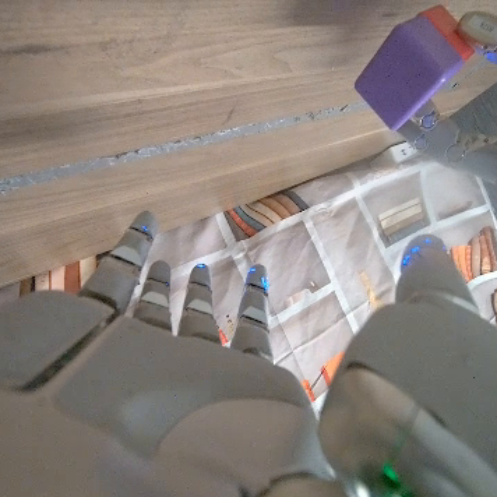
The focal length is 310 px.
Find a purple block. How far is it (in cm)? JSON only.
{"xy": [416, 62], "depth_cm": 18.0}
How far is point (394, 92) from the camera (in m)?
0.194
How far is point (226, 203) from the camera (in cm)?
56.3
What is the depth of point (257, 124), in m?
0.354
